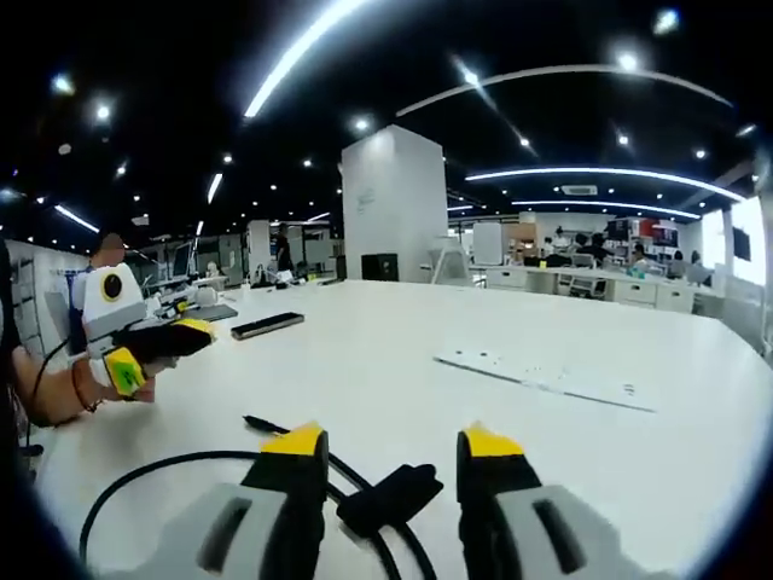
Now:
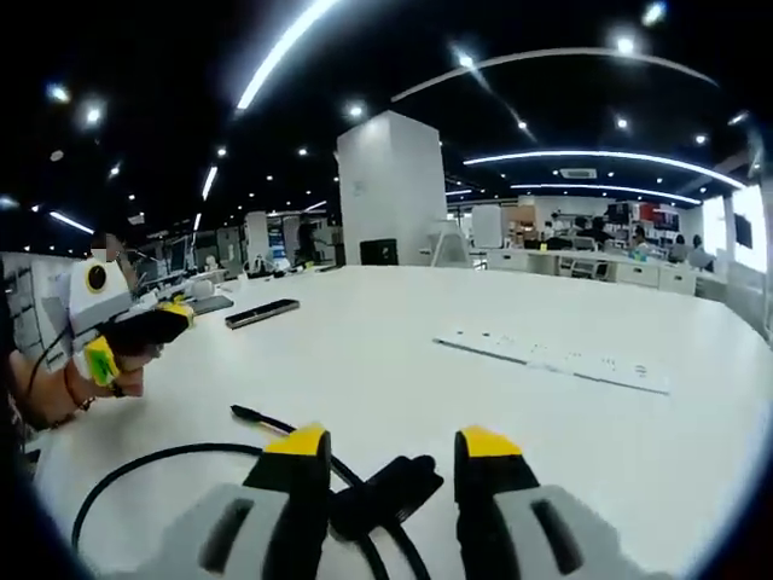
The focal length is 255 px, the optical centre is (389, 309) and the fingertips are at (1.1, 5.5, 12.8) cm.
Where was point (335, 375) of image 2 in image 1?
[340, 389]
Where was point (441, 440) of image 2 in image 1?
[440, 451]
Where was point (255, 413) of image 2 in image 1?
[269, 424]
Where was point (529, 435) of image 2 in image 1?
[529, 445]
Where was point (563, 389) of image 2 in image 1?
[557, 407]
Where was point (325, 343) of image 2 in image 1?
[330, 358]
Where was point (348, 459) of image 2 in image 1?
[357, 467]
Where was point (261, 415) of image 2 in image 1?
[274, 425]
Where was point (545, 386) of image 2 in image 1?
[539, 403]
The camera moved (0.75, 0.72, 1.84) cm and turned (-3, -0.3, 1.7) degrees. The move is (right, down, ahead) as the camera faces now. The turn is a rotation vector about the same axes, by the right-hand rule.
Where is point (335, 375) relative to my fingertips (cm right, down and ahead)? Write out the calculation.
In image 1: (340, 389)
Lens distortion: small
Without the rotation = (340, 389) rotated by (3, 0.3, -1.7) degrees = (344, 376)
Shift in x = 344 − 335 = 9 px, too small to triangulate
Depth by eye ≈ 25.3 cm
Right of the camera ≈ -5.6 cm
Down from the camera ≈ 6.8 cm
From the fingertips = (right, down, depth) − fingertips = (-5.6, 6.8, 25.3) − (1.1, 5.5, 12.8) = (-6.7, 1.3, 12.5) cm
If I closed now, would that point be between the fingertips? no
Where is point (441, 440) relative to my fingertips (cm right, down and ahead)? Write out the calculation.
In image 1: (440, 451)
Lens distortion: too large to triangulate
Depth by eye ≈ 15.4 cm
Right of the camera ≈ 3.5 cm
Down from the camera ≈ 8.9 cm
From the fingertips = (right, down, depth) − fingertips = (3.5, 8.9, 15.4) − (1.1, 5.5, 12.8) = (2.4, 3.4, 2.6) cm
If I closed now, would that point be between the fingertips? no
